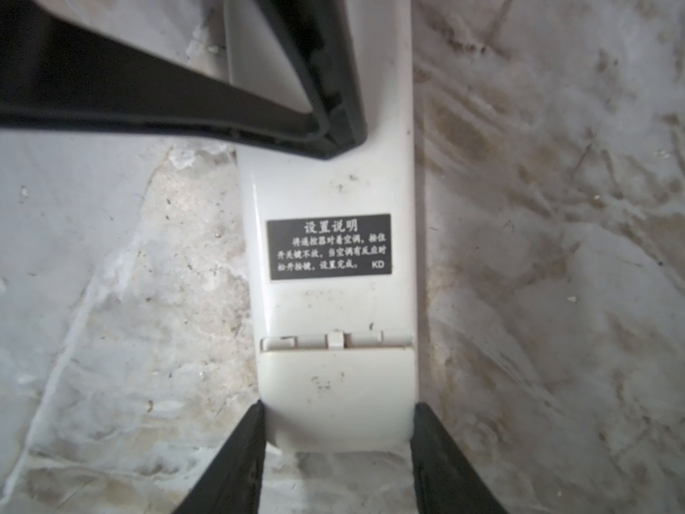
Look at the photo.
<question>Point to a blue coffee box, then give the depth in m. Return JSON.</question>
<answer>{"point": null, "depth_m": null}</answer>
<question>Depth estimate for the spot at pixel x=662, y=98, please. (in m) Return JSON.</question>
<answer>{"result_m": 0.106}</answer>
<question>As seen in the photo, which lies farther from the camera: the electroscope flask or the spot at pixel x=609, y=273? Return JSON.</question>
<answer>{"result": null}</answer>
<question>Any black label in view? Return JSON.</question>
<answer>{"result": true}</answer>
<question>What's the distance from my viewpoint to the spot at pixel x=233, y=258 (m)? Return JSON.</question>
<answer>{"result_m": 0.104}</answer>
